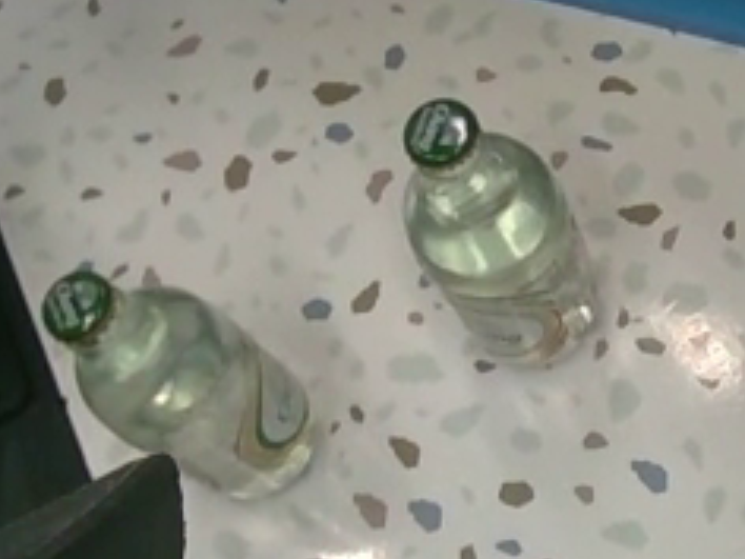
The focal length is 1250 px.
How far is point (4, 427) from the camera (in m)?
0.619
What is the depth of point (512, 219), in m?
0.463
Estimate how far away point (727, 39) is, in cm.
62.1
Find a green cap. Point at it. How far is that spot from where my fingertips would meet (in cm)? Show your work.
Where the fingertips would meet: pixel (537, 487), depth ≈ 14.9 cm
Green cap: pixel (77, 304), depth ≈ 43.8 cm
Forward = object depth − fingertip depth = 43.8 − 14.9 = 28.9 cm
Right of the fingertips ≈ -16.5 cm
Down from the fingertips ≈ -3.0 cm
Straight-line distance = √(forward² + right² + down²) = √(28.9² + (-16.5)² + (-3.0)²) = 33.4 cm
